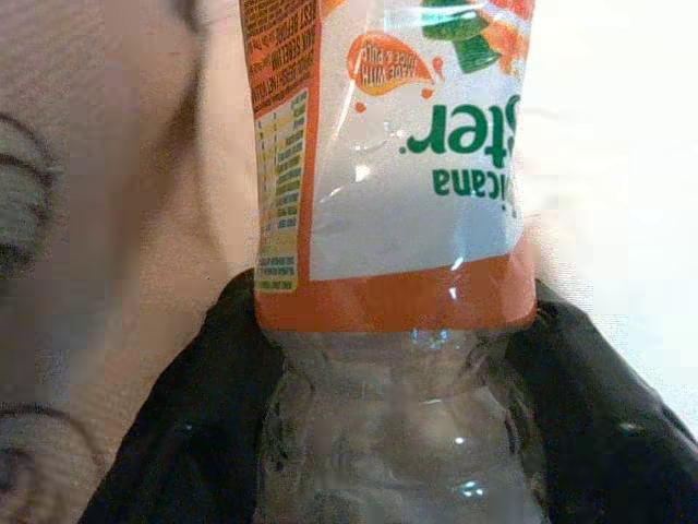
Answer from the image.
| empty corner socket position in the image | not in view |
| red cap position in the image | not visible |
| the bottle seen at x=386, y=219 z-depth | 2.4 in |
